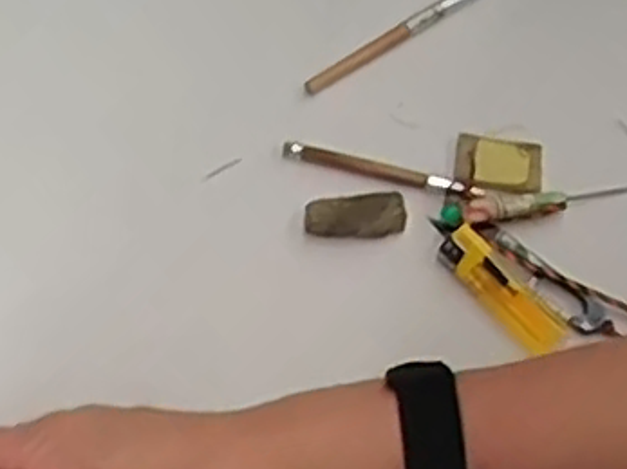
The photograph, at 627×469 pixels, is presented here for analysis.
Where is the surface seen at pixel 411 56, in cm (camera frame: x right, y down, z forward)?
(5.6, -10.1, 57.9)

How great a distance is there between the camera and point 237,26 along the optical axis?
0.573 m

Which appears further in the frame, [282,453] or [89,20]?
[89,20]

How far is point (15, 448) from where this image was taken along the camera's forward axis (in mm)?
370

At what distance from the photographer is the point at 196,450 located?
1.173 feet

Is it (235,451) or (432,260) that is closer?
(235,451)

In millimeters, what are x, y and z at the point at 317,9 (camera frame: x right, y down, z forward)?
(2, -129, 585)

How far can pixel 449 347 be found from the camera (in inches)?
20.44

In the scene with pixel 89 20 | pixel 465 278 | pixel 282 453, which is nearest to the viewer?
pixel 282 453

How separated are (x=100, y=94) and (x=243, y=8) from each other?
0.094 m

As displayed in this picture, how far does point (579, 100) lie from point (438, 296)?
0.141m

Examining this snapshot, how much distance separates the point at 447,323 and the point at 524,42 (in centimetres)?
17.5

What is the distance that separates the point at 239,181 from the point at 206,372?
0.104 m

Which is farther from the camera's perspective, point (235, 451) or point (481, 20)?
point (481, 20)

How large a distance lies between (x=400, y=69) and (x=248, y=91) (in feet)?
0.286

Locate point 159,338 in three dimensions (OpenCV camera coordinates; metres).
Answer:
(-0.082, 0.056, 0.540)

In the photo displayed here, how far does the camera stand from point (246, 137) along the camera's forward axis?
0.552 meters

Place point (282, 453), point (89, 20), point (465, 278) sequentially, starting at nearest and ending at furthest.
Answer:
1. point (282, 453)
2. point (465, 278)
3. point (89, 20)

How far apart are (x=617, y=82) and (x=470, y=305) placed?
0.518 feet

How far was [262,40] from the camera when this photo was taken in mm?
572

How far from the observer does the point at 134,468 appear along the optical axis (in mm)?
349

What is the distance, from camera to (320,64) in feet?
1.883

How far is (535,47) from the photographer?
22.76 inches
